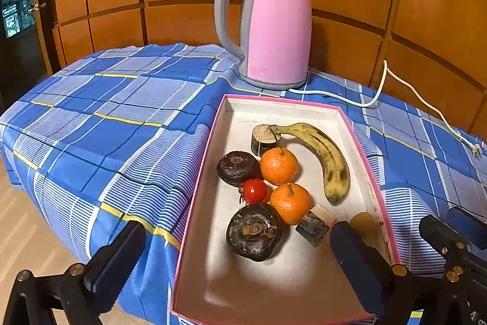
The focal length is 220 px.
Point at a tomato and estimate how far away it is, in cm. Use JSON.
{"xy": [254, 191], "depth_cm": 20.5}
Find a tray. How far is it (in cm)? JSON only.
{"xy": [297, 290], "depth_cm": 15.4}
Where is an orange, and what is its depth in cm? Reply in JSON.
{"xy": [290, 199], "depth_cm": 18.4}
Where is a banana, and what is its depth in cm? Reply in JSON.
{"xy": [333, 164], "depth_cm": 22.5}
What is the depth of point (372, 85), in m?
0.487
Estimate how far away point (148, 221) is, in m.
0.191
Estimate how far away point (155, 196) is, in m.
0.214
